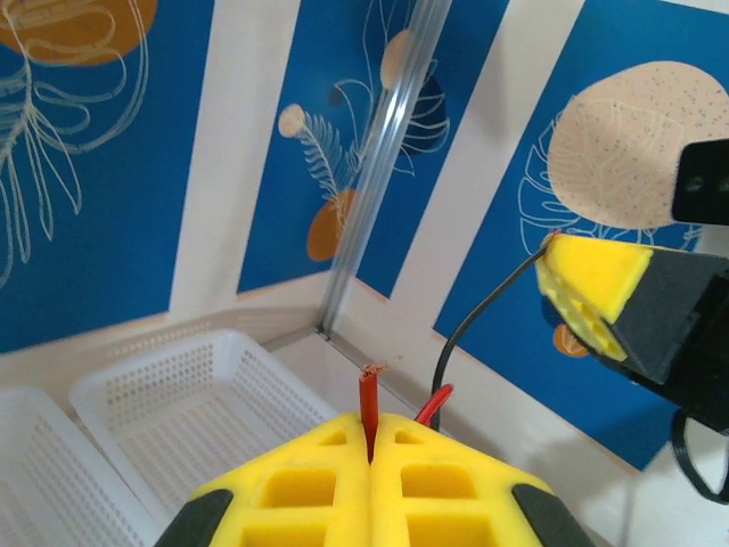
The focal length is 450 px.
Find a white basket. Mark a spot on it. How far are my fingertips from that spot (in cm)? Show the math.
Where the fingertips would meet: at (372, 439), depth ≈ 9.4 cm
White basket: at (180, 413), depth ≈ 67.1 cm
Forward = object depth - fingertip depth = 67.1 - 9.4 = 57.7 cm
Right of the fingertips ≈ -28.0 cm
Down from the fingertips ≈ 17.6 cm
Distance = sqrt(forward^2 + right^2 + down^2) = sqrt(57.7^2 + (-28.0)^2 + 17.6^2) = 66.5 cm
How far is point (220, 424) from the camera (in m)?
0.68
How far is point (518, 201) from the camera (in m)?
0.75
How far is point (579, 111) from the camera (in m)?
0.68
